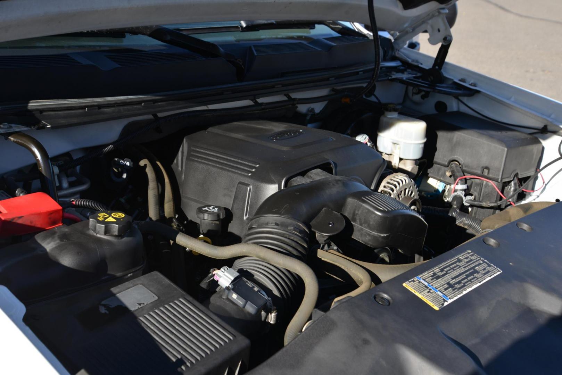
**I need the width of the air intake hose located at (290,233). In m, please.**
about 0.13 m

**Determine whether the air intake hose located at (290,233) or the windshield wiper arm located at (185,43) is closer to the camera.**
the air intake hose

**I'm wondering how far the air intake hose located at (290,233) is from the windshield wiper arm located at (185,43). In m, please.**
about 0.70 m

